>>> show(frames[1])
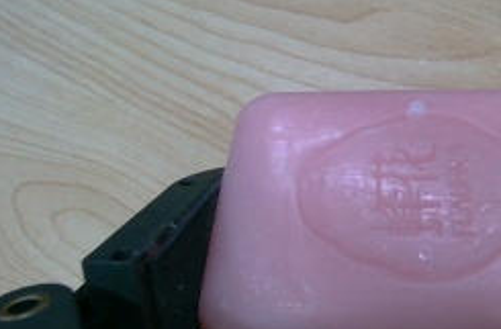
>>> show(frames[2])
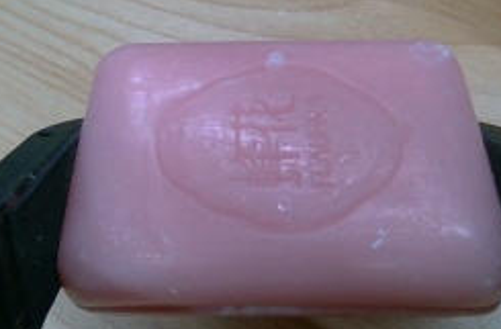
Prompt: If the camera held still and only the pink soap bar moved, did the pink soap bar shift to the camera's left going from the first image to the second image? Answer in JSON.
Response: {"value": "yes"}

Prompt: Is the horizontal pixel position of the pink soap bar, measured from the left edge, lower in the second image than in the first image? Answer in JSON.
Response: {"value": "yes"}

